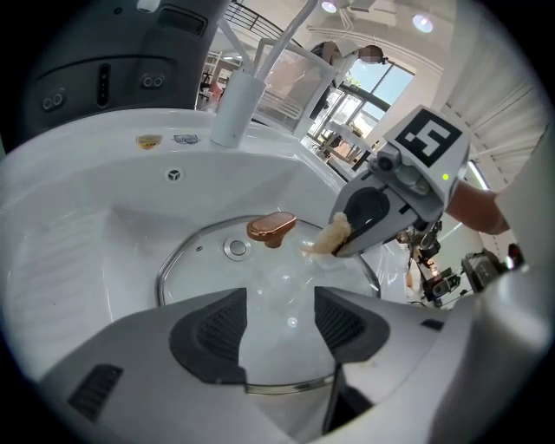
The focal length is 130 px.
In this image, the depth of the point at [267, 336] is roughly 7.7 inches.
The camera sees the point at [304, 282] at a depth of 11.7 inches.
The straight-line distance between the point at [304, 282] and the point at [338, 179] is 11.2 inches.
